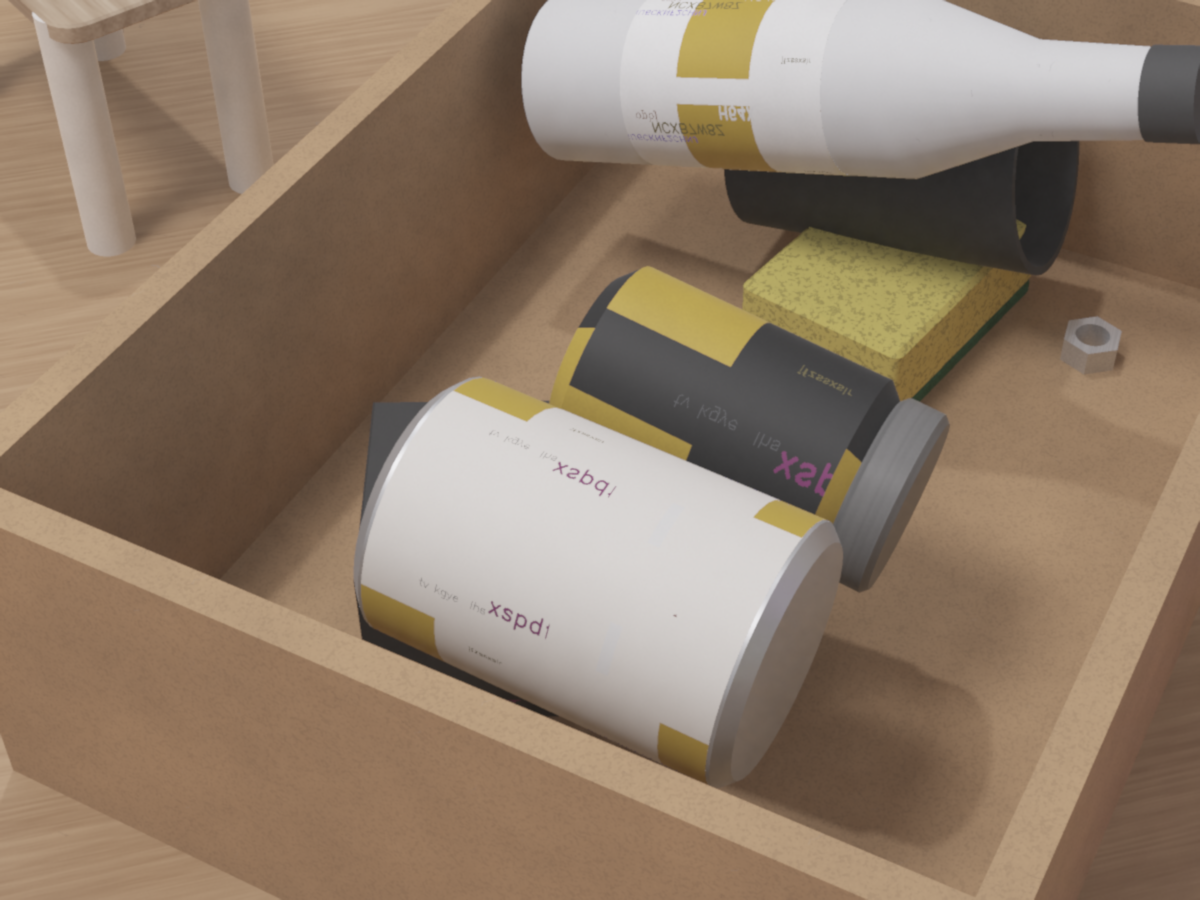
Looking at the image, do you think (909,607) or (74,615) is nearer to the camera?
(74,615)

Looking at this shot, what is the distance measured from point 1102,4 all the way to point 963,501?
186 millimetres

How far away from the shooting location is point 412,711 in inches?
18.32

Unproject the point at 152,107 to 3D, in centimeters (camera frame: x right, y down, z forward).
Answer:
(-19.4, -14.9, 85.6)

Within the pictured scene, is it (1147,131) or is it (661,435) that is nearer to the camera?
(661,435)

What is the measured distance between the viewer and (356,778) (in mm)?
499

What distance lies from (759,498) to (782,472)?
0.045 meters

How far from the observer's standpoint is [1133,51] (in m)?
0.608

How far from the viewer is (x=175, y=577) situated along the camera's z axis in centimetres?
49.3

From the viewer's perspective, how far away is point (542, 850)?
477 mm

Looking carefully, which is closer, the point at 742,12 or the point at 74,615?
the point at 74,615

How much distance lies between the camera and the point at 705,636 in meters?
0.471

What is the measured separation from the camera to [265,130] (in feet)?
2.612

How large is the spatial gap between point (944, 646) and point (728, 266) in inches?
8.00

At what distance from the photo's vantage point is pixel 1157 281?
0.759m

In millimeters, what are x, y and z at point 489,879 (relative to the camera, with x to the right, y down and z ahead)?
(-28, 109, 499)

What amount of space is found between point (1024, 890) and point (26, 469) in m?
0.287

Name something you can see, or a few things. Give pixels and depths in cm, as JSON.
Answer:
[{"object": "bottle", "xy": [833, 86], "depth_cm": 63.5}, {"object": "nut", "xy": [1098, 342], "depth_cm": 73.0}]
